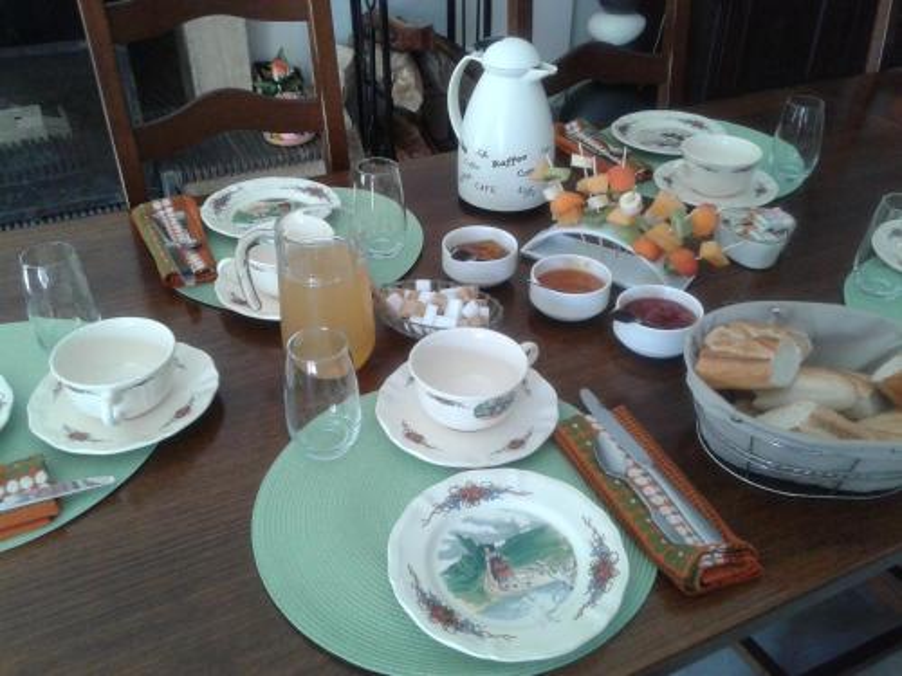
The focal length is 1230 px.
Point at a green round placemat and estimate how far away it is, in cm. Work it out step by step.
Position in the image: (376, 265)
Endpoints: (177, 289), (421, 244)
Size in pixels = sqrt((421 - 177)^2 + (289 - 244)^2) = 248 px
Actual size ≈ 32.2 cm
Depth = focal length * actual size / size in pixels = 1230 * 32.2 / 248 = 159.7 cm
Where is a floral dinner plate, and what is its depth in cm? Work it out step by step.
Position in the image: (507, 565)
Endpoints: (388, 548), (626, 581)
Size in pixels = sqrt((626 - 388)^2 + (581 - 548)^2) = 240 px
Actual size ≈ 23.2 cm
Depth = focal length * actual size / size in pixels = 1230 * 23.2 / 240 = 118.9 cm
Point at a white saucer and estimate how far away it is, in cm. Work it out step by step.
Position in the image: (128, 431)
Endpoints: (33, 433), (217, 388)
Size in pixels = sqrt((217 - 33)^2 + (433 - 388)^2) = 189 px
Actual size ≈ 20.3 cm
Depth = focal length * actual size / size in pixels = 1230 * 20.3 / 189 = 132.1 cm
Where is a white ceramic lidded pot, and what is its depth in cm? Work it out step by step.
Position in the image: (502, 127)
Endpoints: (497, 210), (509, 38)
Size in pixels = sqrt((509 - 497)^2 + (210 - 38)^2) = 172 px
Actual size ≈ 23.1 cm
Depth = focal length * actual size / size in pixels = 1230 * 23.1 / 172 = 165.2 cm
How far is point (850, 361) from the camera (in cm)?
134.8
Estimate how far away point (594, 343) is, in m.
1.46
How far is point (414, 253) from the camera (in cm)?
162.7
